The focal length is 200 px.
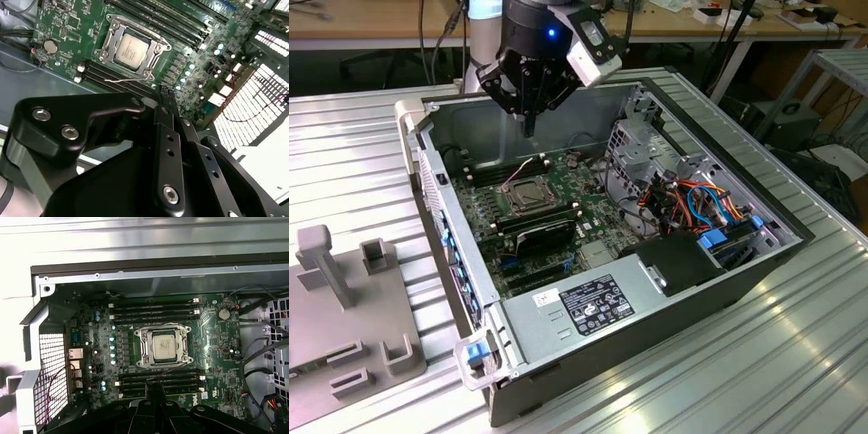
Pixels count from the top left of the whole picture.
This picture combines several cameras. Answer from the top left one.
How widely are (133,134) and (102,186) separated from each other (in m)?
0.049

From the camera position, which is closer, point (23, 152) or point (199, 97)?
point (23, 152)

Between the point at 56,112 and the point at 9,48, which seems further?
the point at 9,48

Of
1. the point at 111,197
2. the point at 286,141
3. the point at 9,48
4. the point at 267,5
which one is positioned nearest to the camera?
the point at 111,197

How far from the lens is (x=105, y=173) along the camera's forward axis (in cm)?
6.9

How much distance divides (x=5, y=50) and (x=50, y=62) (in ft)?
0.227

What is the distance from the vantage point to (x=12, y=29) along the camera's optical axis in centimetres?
31.5

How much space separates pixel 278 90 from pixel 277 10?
11.2cm

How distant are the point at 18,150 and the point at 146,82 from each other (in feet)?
0.885

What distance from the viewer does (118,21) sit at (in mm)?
277

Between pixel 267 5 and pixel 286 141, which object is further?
pixel 286 141

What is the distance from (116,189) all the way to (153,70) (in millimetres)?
268

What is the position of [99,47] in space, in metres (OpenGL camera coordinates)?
(-0.069, 0.093, -0.305)

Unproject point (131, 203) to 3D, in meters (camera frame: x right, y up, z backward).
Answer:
(-0.004, -0.031, -0.063)

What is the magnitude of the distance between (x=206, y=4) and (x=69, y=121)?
25.7cm

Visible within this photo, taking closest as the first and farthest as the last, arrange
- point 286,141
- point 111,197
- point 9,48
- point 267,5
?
point 111,197 → point 267,5 → point 9,48 → point 286,141

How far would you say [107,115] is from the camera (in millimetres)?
94

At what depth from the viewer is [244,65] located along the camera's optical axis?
292mm

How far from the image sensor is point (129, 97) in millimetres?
114

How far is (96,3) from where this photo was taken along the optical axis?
27.1 cm

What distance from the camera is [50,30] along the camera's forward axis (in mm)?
295

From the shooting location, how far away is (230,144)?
255 mm

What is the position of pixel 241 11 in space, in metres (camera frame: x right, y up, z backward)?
(0.130, 0.130, -0.261)
